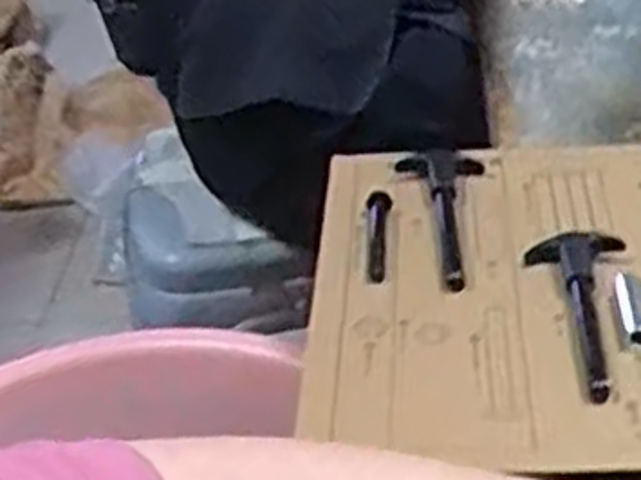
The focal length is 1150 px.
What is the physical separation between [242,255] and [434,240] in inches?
19.20

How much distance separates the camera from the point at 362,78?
101.8cm

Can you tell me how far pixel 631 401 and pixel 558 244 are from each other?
131mm

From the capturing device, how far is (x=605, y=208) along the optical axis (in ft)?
2.311

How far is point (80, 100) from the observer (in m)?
2.195

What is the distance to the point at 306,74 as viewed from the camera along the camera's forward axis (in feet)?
3.280

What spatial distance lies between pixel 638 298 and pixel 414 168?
18.9 centimetres

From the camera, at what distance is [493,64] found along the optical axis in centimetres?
92.1

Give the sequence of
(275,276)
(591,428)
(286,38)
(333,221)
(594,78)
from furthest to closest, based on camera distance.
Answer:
(275,276) → (286,38) → (594,78) → (333,221) → (591,428)

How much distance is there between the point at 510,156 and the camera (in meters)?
0.778

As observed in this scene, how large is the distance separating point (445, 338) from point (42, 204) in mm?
1651

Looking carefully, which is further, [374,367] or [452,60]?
[452,60]

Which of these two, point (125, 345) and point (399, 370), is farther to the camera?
point (125, 345)

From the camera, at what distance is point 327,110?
1019 millimetres

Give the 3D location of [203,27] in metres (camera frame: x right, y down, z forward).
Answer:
(-0.110, -0.201, 1.104)

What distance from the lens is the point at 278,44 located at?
1.001m

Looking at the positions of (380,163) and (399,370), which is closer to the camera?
(399,370)

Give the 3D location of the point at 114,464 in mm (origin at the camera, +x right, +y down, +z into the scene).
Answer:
(-52, 57, 305)

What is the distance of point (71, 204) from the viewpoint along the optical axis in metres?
2.069

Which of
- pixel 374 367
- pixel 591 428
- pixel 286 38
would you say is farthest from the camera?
pixel 286 38

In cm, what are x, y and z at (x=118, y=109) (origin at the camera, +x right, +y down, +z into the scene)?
(-37.7, -24.6, 221.2)

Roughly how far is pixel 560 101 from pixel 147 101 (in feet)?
4.713

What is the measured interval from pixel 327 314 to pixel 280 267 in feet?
1.660
